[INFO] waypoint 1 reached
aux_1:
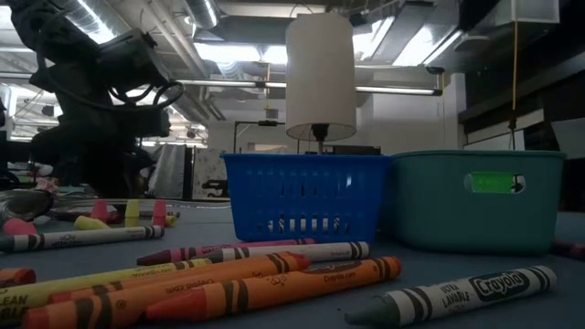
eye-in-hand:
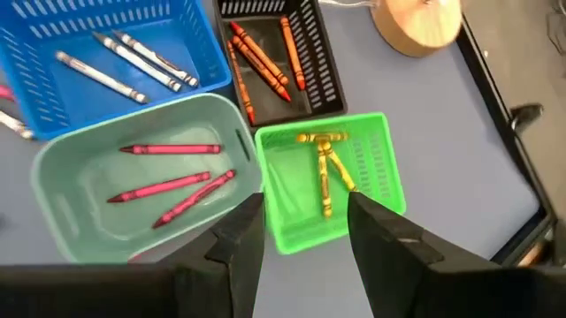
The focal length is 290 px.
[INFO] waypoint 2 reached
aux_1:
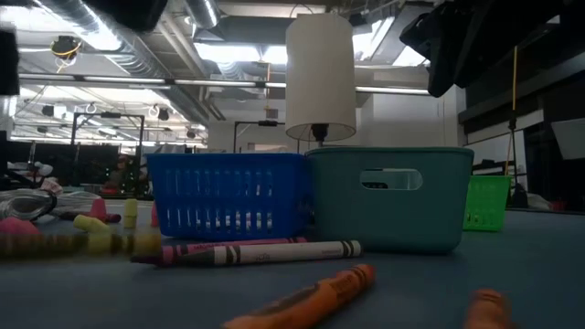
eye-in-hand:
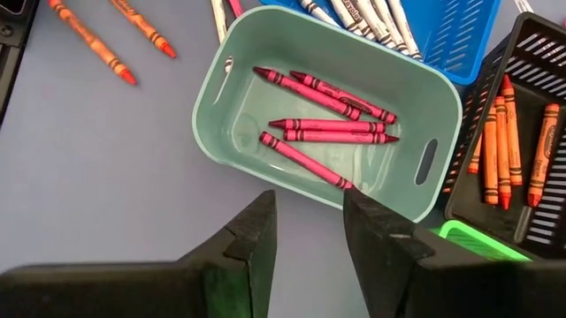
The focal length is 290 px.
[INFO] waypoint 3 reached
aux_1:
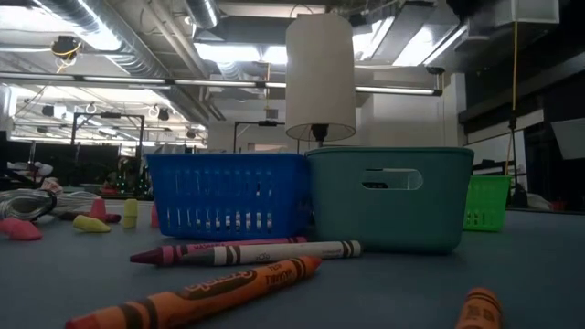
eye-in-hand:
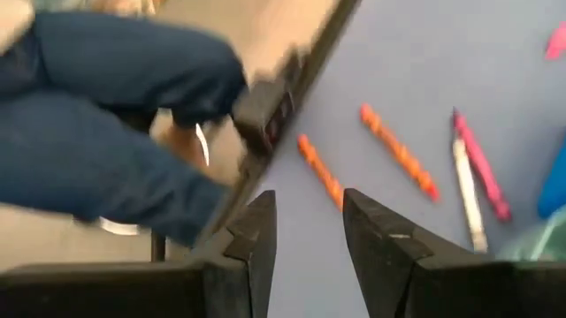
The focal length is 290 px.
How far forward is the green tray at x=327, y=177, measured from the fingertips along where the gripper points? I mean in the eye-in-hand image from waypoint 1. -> 0.200 m more.
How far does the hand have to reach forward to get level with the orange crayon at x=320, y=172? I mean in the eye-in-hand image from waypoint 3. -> 0.116 m in the pointing direction.
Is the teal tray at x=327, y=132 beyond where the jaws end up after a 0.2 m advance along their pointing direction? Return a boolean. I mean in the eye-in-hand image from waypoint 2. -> false
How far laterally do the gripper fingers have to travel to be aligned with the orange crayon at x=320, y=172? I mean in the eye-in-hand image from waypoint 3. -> Approximately 0.019 m right.
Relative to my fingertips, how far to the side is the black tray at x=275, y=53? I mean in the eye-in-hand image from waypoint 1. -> It comes to 0.018 m left.
